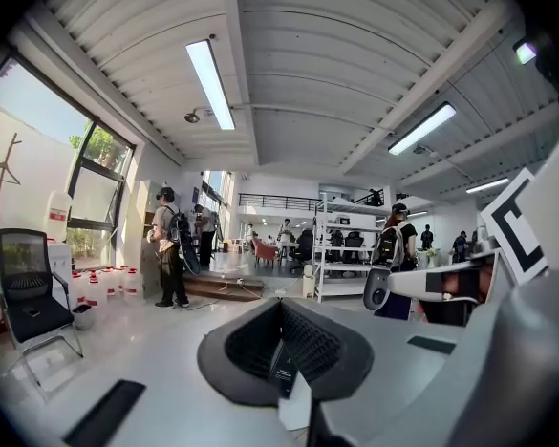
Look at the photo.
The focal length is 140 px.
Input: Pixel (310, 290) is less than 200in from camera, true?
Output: Yep.
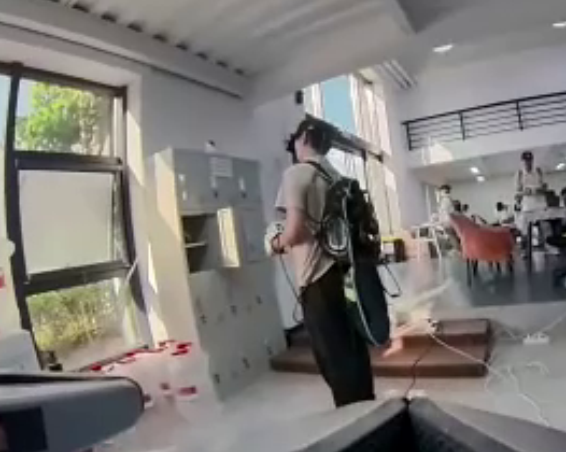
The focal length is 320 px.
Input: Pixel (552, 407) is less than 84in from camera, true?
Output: Yep.
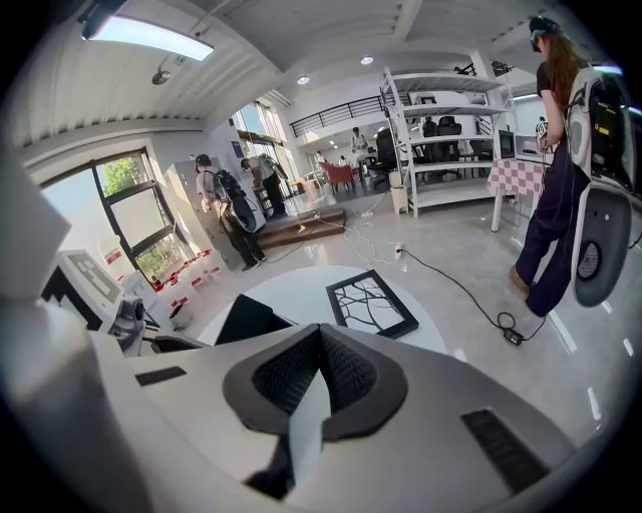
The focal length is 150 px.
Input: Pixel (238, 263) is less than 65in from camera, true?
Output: Nope.
